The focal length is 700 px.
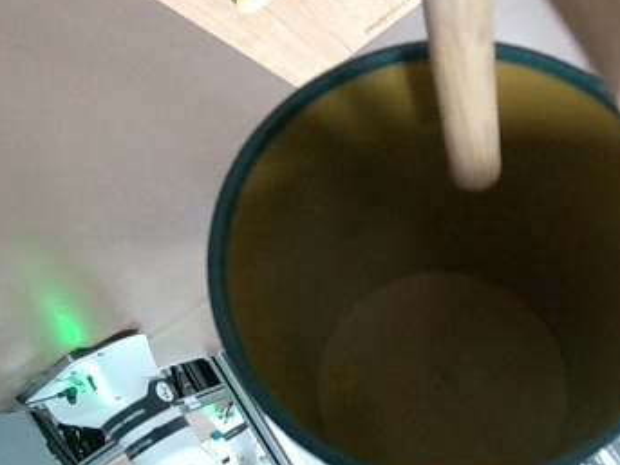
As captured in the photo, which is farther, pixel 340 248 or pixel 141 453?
pixel 141 453

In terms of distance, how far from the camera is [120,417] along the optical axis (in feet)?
3.95

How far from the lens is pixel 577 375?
0.16 meters

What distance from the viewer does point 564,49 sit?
115.7 cm

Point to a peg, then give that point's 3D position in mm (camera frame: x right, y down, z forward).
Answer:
[452,20], at (19, -28, 94)

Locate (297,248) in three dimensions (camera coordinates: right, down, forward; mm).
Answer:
(-2, 4, 152)

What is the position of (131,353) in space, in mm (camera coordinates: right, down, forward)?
(-300, 209, 1235)

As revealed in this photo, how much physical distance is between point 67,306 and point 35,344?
0.11 meters

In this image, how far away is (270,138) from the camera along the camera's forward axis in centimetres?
12.8

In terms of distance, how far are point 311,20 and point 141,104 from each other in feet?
0.52

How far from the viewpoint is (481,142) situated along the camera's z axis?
4.75 inches

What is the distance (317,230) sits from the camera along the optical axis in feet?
0.51

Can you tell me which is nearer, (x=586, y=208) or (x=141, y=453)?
(x=586, y=208)

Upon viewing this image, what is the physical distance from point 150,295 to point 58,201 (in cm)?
45.5

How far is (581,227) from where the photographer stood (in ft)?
0.47

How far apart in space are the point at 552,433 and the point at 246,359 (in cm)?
8.4

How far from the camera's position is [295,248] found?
5.96 inches

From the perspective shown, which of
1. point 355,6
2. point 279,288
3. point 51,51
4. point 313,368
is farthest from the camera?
point 355,6
